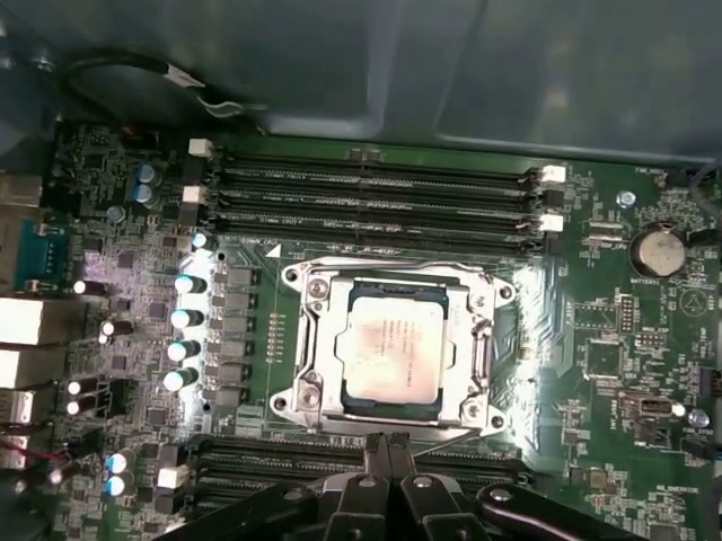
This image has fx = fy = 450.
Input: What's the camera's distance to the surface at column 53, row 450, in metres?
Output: 0.193 metres
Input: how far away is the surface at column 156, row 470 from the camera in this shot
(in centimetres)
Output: 19.3 centimetres
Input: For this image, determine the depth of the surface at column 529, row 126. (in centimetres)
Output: 17.8 centimetres
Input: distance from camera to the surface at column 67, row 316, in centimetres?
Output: 18.7 centimetres
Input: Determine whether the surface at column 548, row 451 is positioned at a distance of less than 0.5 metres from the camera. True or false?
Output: true
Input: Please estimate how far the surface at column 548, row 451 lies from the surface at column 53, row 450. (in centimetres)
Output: 21.6 centimetres
